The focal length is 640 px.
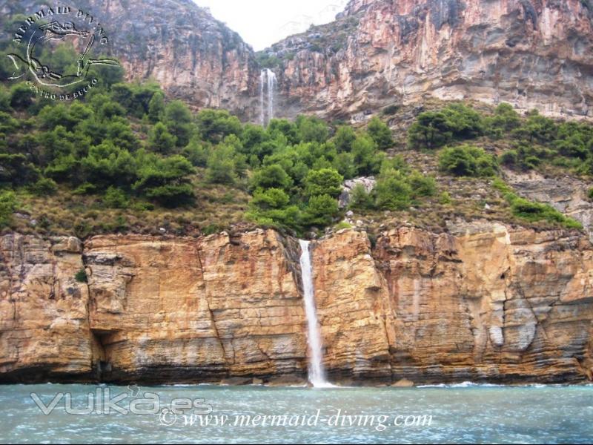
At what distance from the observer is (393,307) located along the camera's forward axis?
3666 centimetres

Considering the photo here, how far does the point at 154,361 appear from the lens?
111 ft

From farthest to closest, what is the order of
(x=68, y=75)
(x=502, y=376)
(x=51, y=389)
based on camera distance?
(x=68, y=75) > (x=502, y=376) > (x=51, y=389)

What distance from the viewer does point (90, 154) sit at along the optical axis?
43.9 m

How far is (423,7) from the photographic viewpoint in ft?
249

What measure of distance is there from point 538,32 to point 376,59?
18.2m

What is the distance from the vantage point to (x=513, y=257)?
3775cm

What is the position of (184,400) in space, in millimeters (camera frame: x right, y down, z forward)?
(-4458, 7094, 25766)

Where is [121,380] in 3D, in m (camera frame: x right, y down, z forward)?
(-9.29, 8.39, 34.19)

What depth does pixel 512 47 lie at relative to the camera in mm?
70875

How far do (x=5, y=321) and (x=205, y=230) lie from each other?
38.7 ft

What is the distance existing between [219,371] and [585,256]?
22277 mm

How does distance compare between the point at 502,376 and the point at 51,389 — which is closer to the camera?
the point at 51,389

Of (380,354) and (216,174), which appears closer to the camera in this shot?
(380,354)

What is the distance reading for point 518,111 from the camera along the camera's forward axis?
69750mm

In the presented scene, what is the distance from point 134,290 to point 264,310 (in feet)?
23.6

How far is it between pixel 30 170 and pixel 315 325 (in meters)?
21.4

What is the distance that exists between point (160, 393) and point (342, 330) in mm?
11392

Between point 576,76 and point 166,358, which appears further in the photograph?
point 576,76

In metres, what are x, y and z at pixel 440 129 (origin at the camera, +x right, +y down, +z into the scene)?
(13.75, -8.87, 61.50)

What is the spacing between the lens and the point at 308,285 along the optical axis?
3800 centimetres

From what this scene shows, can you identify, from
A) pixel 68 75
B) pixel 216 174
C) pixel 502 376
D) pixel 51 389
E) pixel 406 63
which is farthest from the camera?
pixel 406 63

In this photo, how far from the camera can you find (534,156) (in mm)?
57469
